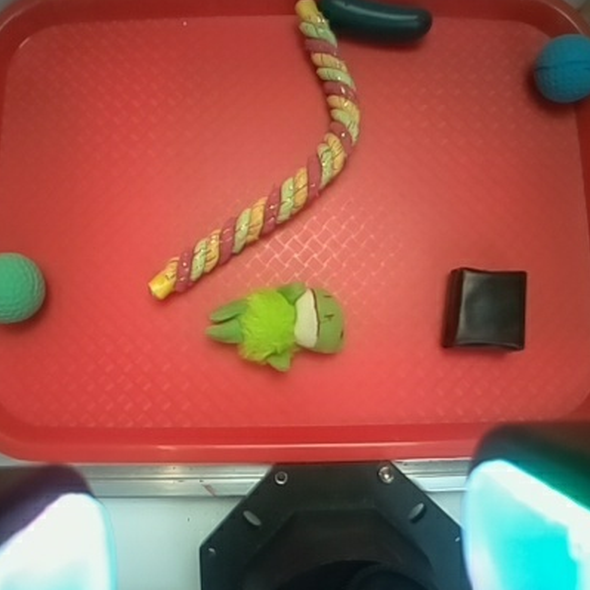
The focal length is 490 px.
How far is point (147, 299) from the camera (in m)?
0.307
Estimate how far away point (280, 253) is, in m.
0.311
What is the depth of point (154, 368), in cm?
30.3
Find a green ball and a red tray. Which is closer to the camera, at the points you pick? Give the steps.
Green ball: at (8, 284), depth ~ 27.7 cm
Red tray: at (135, 110), depth ~ 31.9 cm
Comparison: 27.7 < 31.9
Answer: green ball
